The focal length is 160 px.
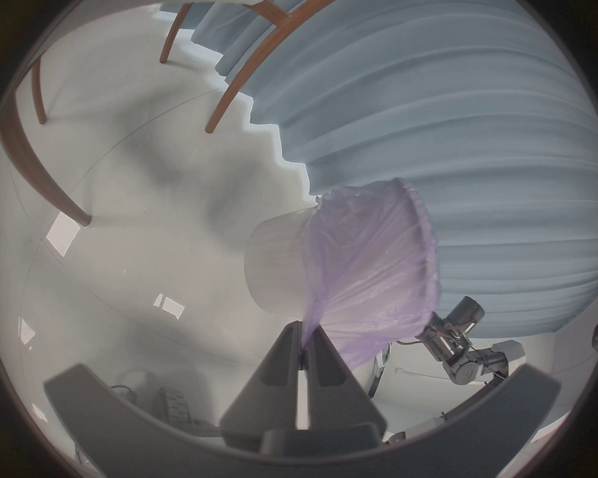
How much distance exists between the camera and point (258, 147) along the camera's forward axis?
0.545 metres

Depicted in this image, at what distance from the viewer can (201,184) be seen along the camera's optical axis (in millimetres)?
396

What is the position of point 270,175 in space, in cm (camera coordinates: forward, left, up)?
(59.2, 10.9, 25.0)

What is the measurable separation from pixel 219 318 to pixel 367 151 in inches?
28.10

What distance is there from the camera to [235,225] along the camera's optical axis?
0.474m

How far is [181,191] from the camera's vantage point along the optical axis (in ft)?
1.170

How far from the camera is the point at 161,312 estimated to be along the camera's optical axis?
30.0 cm

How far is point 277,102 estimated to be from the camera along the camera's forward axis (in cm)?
43.6

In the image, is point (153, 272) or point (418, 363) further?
point (418, 363)

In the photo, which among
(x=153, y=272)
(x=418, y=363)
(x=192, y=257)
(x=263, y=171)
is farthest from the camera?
(x=418, y=363)

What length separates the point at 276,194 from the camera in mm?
611

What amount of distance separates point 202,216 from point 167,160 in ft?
0.600

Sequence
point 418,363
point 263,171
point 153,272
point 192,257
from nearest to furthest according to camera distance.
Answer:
point 153,272
point 192,257
point 263,171
point 418,363

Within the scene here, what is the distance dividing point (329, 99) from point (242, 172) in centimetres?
36.8

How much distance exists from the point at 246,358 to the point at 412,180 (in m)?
0.852

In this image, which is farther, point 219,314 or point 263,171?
point 263,171

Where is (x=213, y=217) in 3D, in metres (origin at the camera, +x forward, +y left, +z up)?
(0.424, 0.245, 0.064)

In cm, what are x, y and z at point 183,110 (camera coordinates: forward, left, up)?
(33.1, 34.6, 38.5)

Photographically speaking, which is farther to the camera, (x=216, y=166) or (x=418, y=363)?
(x=418, y=363)

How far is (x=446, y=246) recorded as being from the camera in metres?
0.622

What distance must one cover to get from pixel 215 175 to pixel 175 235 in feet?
0.684

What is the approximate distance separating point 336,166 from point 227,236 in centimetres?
46.4

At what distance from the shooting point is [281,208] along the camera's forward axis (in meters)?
0.624
